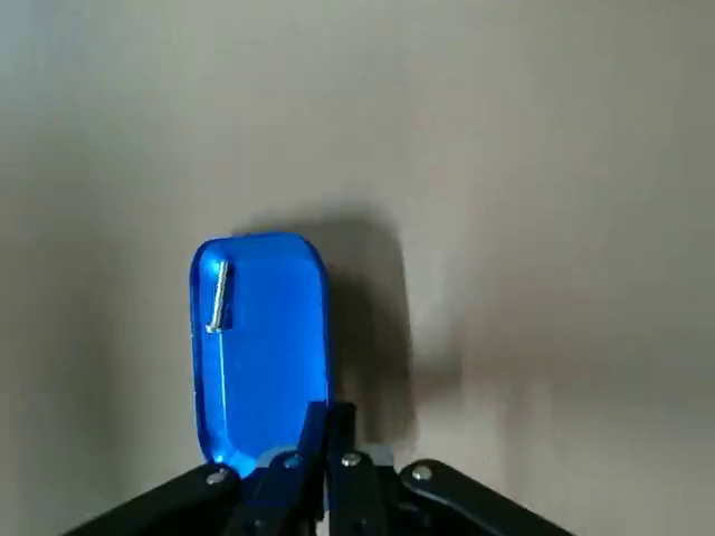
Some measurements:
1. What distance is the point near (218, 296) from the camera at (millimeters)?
168 millimetres
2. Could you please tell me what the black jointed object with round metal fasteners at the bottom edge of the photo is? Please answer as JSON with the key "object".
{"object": "gripper"}
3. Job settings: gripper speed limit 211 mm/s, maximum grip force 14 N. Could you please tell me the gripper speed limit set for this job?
211 mm/s
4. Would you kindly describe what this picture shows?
A black gripper is at a shallow blue tray holding a silver metal screw or bolt, on a plain greyish-beige surface.
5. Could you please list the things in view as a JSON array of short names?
["tray", "screw or bolt", "gripper", "plain surface"]
